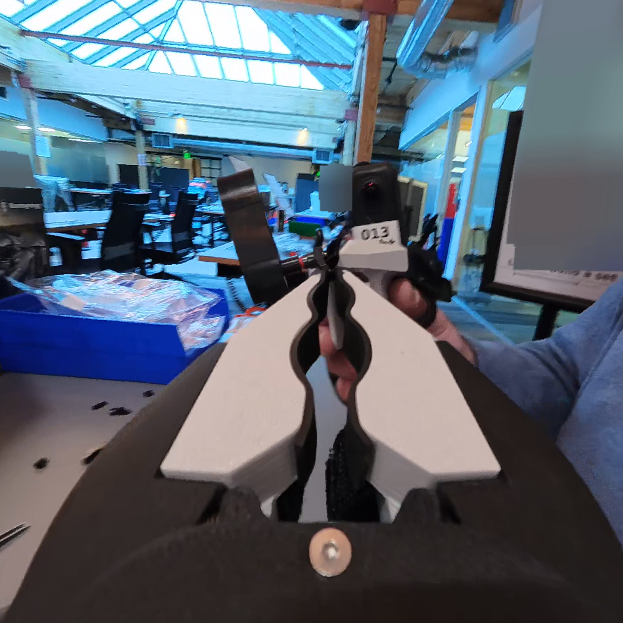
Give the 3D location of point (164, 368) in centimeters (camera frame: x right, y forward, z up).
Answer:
(-21.1, 52.1, -8.4)

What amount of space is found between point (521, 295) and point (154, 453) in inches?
26.23

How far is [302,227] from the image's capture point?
9.648 feet

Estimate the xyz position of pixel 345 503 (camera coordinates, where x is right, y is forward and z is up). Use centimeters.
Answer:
(2.8, 27.1, -15.1)

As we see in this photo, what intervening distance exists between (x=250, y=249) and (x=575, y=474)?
12.5cm

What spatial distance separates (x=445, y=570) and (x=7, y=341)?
656 millimetres

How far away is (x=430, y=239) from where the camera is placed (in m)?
2.170

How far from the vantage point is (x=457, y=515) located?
5.6 cm

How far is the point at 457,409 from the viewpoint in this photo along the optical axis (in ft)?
0.241

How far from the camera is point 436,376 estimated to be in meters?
0.082

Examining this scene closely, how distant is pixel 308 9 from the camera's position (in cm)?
360.1

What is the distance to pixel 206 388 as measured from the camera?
8.2 centimetres

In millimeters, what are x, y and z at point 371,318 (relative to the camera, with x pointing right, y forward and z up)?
(19, 103, -2)

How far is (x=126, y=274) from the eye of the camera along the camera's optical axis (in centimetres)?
67.6

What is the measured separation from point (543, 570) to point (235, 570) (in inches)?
1.69

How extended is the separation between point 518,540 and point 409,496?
0.017 metres

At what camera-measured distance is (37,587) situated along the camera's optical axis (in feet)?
0.170
